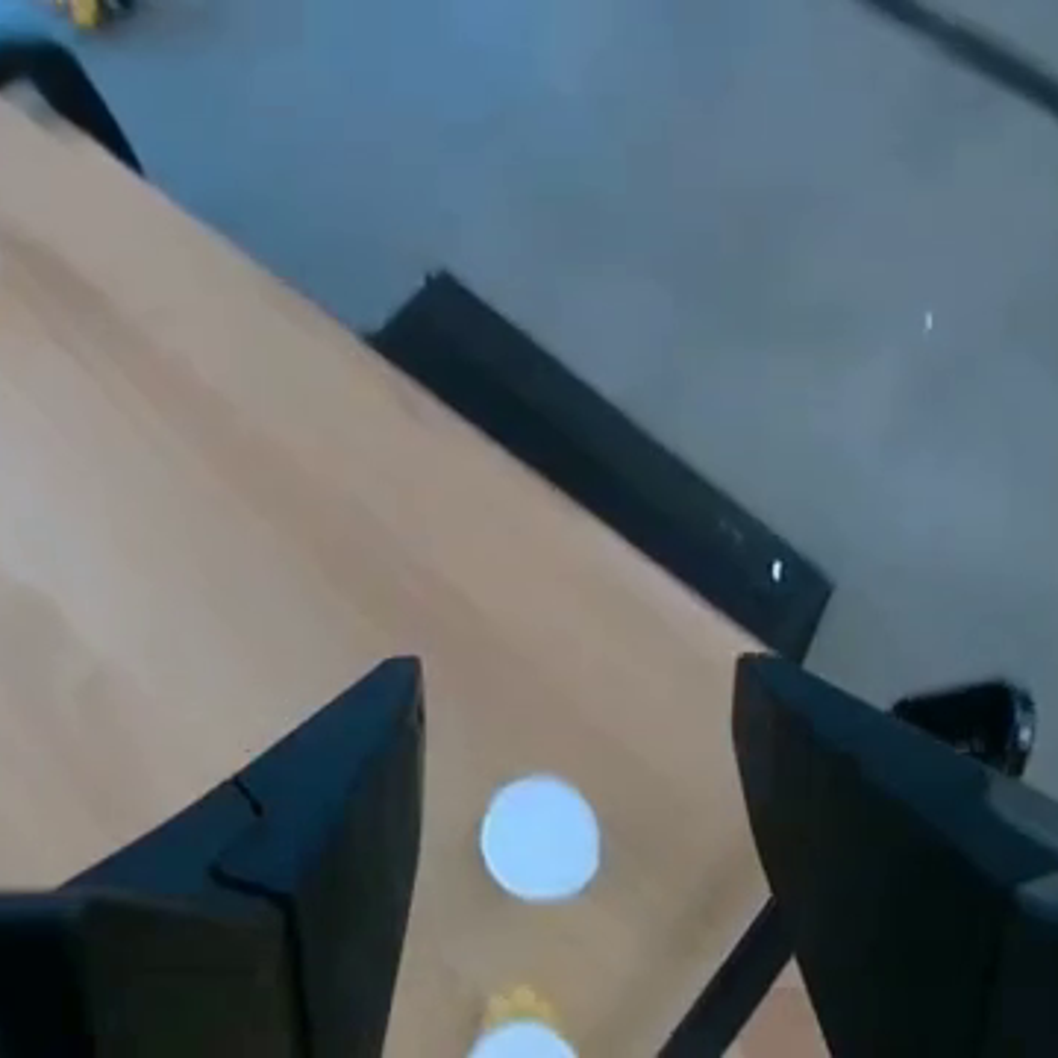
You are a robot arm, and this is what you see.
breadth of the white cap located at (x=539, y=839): 2.6 centimetres
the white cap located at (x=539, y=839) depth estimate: 21.0 centimetres
